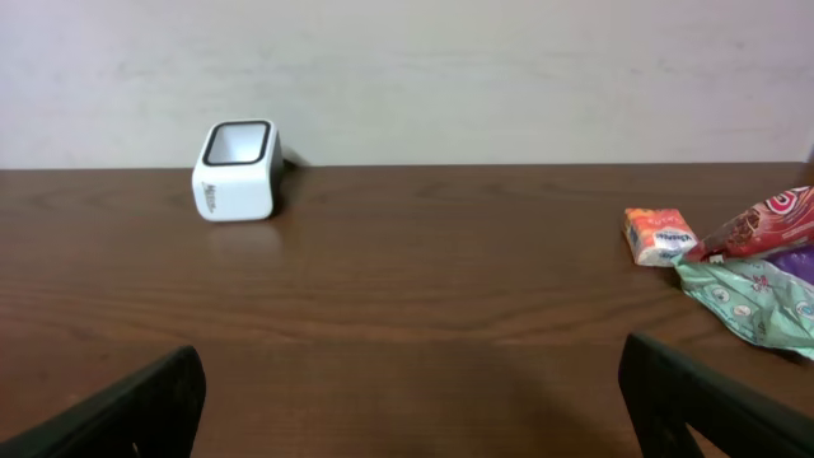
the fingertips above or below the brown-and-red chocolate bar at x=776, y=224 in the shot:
below
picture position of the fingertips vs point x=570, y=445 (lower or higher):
higher
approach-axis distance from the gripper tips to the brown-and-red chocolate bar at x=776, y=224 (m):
0.219
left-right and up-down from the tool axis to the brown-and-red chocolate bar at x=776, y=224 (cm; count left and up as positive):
(-28.8, -5.8)
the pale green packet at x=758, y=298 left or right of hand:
right
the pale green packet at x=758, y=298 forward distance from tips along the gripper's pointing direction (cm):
19.1
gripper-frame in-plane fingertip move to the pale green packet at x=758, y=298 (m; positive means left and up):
(-0.269, -0.107)
